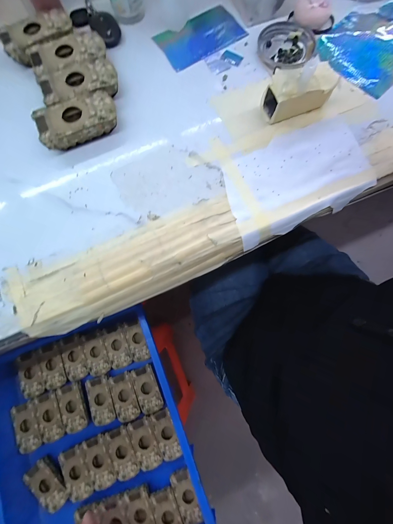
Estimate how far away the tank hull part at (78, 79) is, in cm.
27.5
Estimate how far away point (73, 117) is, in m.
0.250
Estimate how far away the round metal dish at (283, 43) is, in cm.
29.2
